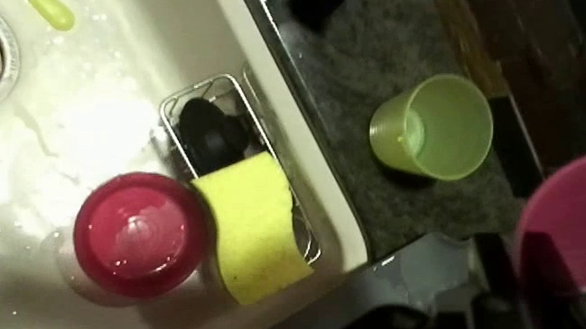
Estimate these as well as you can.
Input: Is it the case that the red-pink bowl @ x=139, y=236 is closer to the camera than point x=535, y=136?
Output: no
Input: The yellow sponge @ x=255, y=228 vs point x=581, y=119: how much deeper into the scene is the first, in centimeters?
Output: ~9.7 cm
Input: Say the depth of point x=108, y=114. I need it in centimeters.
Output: ~69.4 cm
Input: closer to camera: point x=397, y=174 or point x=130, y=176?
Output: point x=397, y=174
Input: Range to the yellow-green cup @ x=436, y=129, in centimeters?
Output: ~51.6 cm
